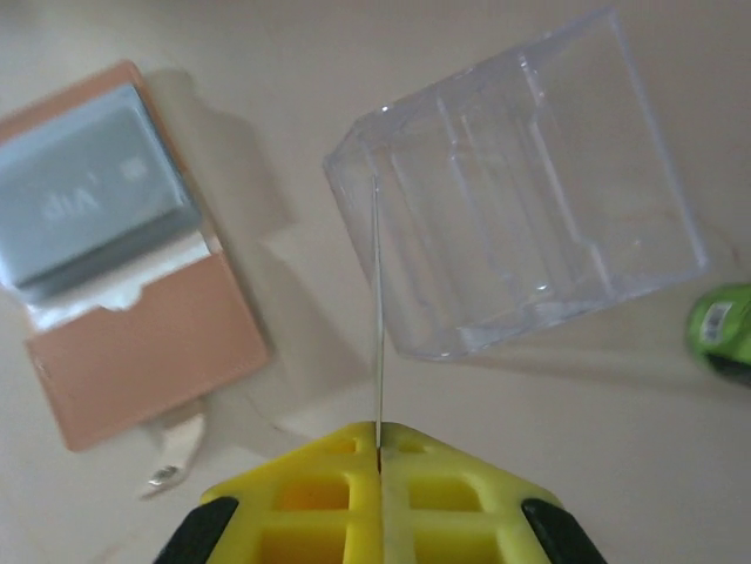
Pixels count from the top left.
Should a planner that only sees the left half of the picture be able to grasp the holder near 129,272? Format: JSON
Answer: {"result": "yes"}
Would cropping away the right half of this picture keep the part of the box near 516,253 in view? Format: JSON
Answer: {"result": "no"}
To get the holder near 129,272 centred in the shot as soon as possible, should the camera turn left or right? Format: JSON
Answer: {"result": "left"}
